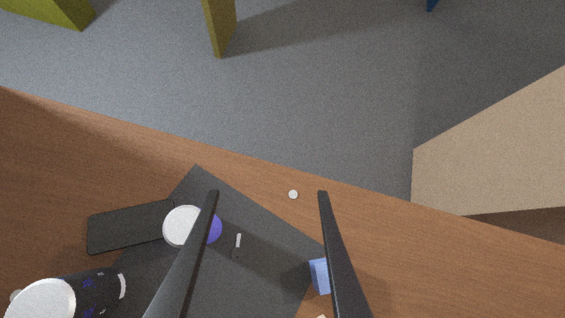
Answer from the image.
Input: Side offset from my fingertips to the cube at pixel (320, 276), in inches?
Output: Probably 2.8 in to the right.
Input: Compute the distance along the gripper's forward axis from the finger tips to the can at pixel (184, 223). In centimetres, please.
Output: Approximately 5.4 cm.
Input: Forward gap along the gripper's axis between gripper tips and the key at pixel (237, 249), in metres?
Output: About 0.088 m.
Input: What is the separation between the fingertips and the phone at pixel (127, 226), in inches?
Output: I estimate 14.3 in.
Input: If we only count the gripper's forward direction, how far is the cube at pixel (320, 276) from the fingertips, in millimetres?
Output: Around 42 mm to go.
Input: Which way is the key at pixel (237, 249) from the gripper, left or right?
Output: Left, judging by the image.
